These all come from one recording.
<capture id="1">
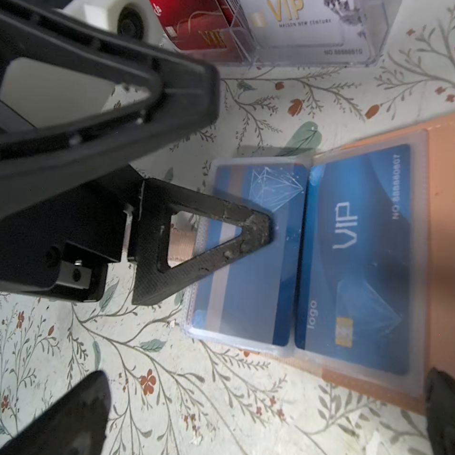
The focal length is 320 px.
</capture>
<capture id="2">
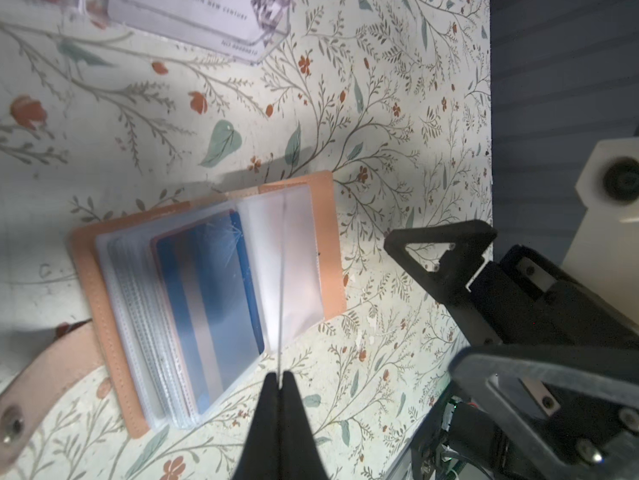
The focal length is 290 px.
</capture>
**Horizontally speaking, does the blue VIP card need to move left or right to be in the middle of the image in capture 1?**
left

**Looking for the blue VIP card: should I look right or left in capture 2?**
left

